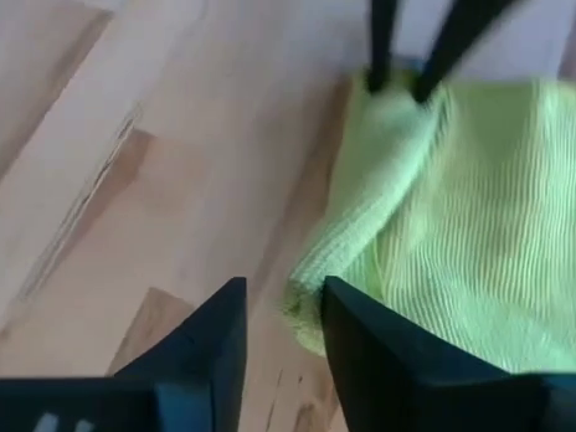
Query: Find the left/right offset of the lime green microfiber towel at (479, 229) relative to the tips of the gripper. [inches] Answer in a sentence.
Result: To line the gripper up with the lime green microfiber towel, it needs to move 3.4 inches right.
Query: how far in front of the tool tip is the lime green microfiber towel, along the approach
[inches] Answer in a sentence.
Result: The lime green microfiber towel lies ahead of the gripper tips, along the gripper axis, by 2.4 inches.
